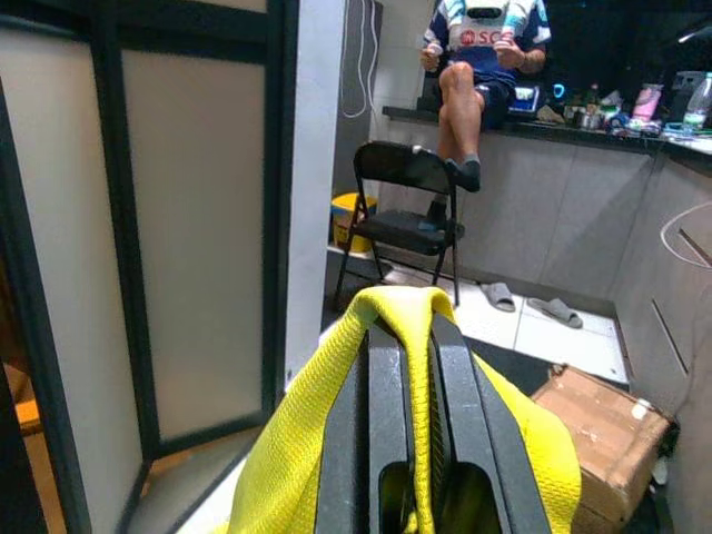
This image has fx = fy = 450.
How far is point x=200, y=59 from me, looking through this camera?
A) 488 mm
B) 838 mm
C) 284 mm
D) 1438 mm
B
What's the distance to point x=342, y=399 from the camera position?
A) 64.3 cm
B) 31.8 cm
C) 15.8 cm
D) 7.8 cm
D
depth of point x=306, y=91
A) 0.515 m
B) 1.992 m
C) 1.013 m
C
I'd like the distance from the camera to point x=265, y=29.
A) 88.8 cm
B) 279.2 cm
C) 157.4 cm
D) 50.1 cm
A
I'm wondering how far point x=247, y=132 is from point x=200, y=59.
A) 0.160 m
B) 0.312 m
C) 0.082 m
A
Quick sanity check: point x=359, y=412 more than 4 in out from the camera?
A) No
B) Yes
A
